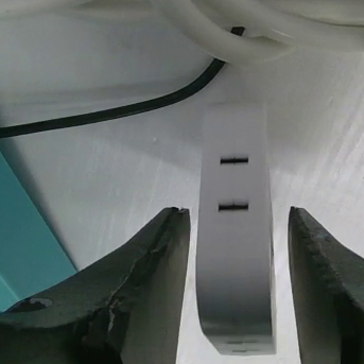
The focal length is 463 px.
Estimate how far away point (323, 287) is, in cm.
8.4
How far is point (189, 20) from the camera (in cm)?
10.8
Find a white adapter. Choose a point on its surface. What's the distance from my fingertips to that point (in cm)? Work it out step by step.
Where the fingertips would meet: at (238, 217), depth ≈ 14.9 cm
White adapter: at (235, 167), depth ≈ 12.8 cm
Forward = object depth - fingertip depth = 12.8 - 14.9 = -2.1 cm
Right of the fingertips ≈ -0.1 cm
Down from the fingertips ≈ -1.7 cm
Total distance = √(forward² + right² + down²) = √((-2.1)² + (-0.1)² + (-1.7)²) = 2.7 cm
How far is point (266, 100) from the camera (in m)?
0.156
